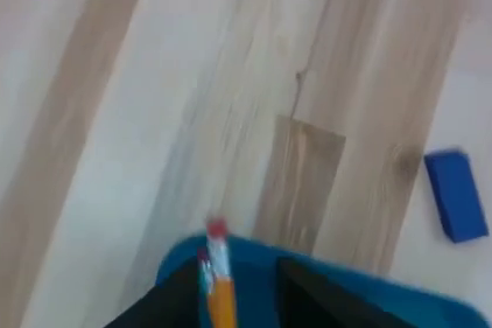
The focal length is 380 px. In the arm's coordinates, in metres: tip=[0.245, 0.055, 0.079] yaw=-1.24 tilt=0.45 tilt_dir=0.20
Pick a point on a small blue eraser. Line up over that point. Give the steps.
Small blue eraser: at (447, 162)
Spot straight below the gripper: (210, 261)
Gap right in the image ≈ 0.128 m
Gap up in the image ≈ 0.051 m
Image right, in the arm's axes = (cos(yaw), sin(yaw)) = (cos(-1.24), sin(-1.24)) = (0.325, -0.946)
Image up, in the arm's axes = (-sin(yaw), cos(yaw)) = (0.946, 0.325)
Move = gap right × image right + gap up × image up = 0.128 × (0.325, -0.946) + 0.051 × (0.946, 0.325) = (0.090, -0.105) m
Goal = tip + move = (0.245, 0.055) + (0.090, -0.105) = (0.335, -0.050) m
Distance to move = √(0.090² + (-0.105)²) = 0.138 m
Lined up to begin with (within 0.02 m)? 0.138 ≥ 0.02, so no
